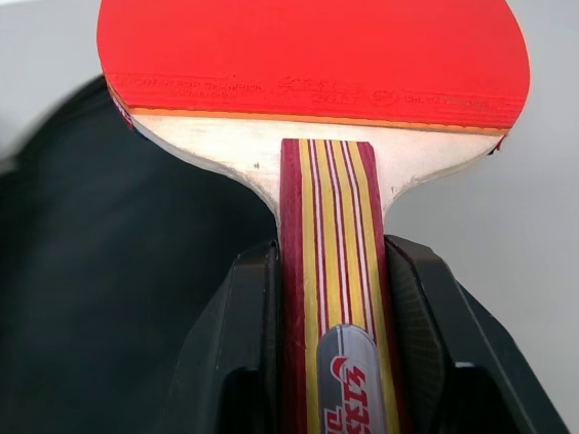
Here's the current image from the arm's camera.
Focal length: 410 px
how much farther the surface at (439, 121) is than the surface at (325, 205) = 27 mm
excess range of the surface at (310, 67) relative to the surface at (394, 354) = 47 mm
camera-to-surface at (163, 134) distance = 113 mm
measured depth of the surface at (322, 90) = 122 mm
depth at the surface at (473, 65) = 131 mm
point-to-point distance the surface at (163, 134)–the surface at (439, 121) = 81 mm
